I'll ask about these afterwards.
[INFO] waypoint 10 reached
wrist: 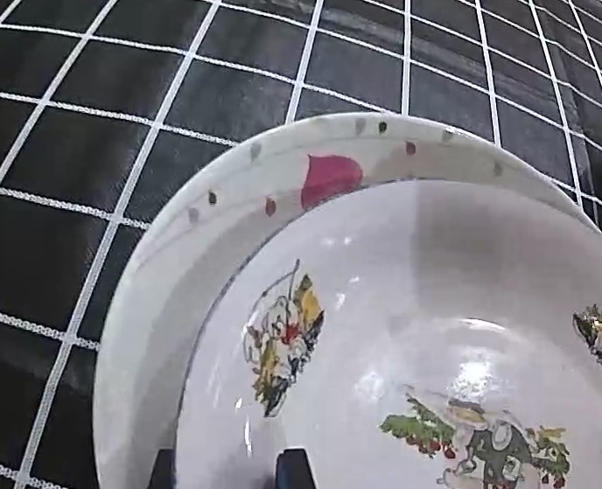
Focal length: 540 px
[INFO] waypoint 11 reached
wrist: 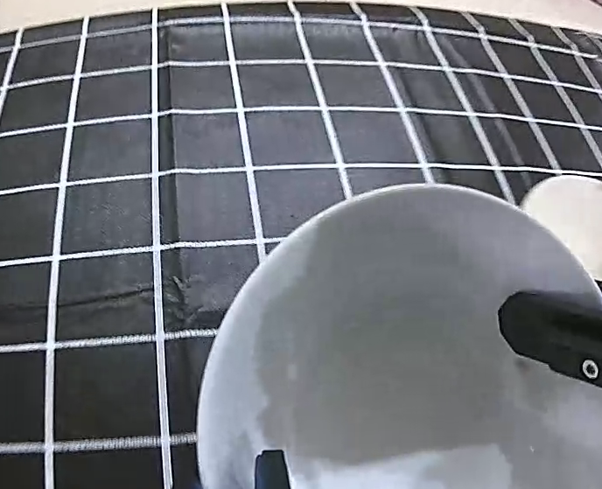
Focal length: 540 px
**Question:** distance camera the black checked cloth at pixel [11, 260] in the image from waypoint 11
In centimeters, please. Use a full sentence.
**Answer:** From the lens, the black checked cloth at pixel [11, 260] in the image from waypoint 11 is about 22.9 centimetres away.

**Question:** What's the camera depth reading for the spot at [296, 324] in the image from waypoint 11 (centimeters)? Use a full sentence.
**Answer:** The spot at [296, 324] in the image from waypoint 11 lies at roughly 12.2 centimetres from the camera.

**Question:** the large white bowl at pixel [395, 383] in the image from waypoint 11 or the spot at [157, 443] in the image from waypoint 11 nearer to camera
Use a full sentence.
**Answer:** The nearer to the camera, of the large white bowl at pixel [395, 383] in the image from waypoint 11 and the spot at [157, 443] in the image from waypoint 11, is the large white bowl at pixel [395, 383] in the image from waypoint 11.

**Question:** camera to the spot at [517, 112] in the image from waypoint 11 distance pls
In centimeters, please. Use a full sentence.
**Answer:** The distance from the camera to the spot at [517, 112] in the image from waypoint 11 is 33.8 centimetres.

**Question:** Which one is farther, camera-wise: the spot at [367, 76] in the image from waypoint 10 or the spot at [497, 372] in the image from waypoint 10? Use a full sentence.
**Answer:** Ranking the spot at [367, 76] in the image from waypoint 10 and the spot at [497, 372] in the image from waypoint 10 by depth, the farther comes out as the spot at [367, 76] in the image from waypoint 10.

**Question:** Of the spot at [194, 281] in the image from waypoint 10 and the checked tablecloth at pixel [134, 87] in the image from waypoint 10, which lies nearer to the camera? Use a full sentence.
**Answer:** Checking the spot at [194, 281] in the image from waypoint 10 against the checked tablecloth at pixel [134, 87] in the image from waypoint 10, the one with less depth is the spot at [194, 281] in the image from waypoint 10.

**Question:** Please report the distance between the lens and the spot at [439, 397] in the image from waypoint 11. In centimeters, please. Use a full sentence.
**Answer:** The image puts the spot at [439, 397] in the image from waypoint 11 at a depth of 14.5 centimetres.

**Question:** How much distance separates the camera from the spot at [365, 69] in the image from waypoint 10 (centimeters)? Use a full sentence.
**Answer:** The z-distance from the camera to the spot at [365, 69] in the image from waypoint 10 is 24.3 centimetres.

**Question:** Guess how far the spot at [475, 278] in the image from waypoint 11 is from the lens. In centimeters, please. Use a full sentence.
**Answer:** The spot at [475, 278] in the image from waypoint 11 appears at a camera distance of 13.3 centimetres.

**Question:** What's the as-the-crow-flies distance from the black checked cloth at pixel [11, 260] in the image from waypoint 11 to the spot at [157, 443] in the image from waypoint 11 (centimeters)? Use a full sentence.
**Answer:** The direct distance between the black checked cloth at pixel [11, 260] in the image from waypoint 11 and the spot at [157, 443] in the image from waypoint 11 works out to 11.4 centimetres.

